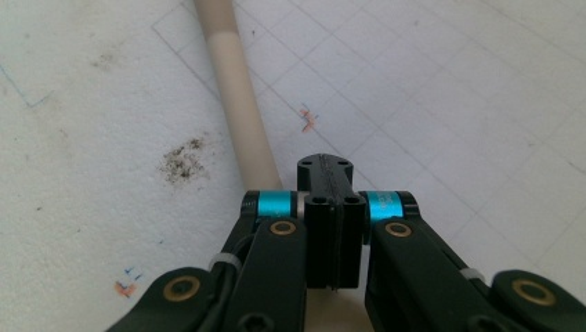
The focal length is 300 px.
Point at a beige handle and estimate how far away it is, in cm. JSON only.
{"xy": [257, 166], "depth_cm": 10.5}
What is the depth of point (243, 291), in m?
0.05
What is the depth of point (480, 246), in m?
0.11
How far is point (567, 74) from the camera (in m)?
0.12
